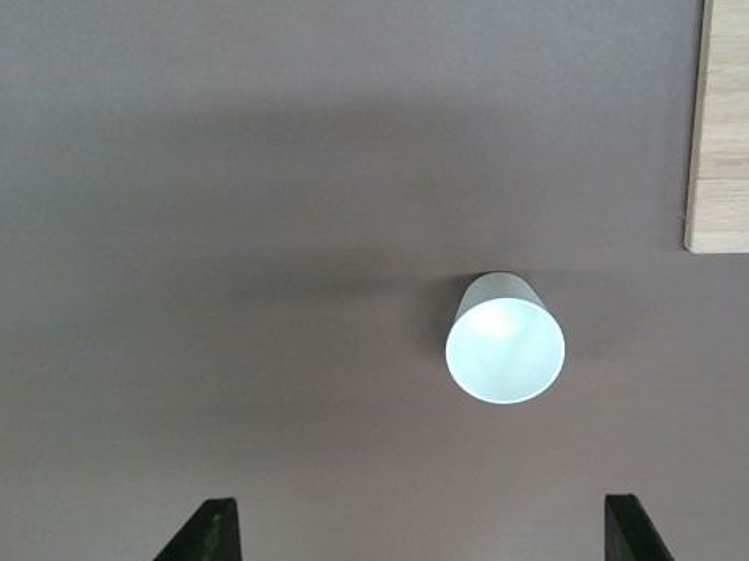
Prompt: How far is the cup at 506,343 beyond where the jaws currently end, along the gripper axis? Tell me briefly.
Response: Roughly 30 centimetres.

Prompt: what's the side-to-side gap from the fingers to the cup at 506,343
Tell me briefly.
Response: It comes to 5 centimetres to the right.

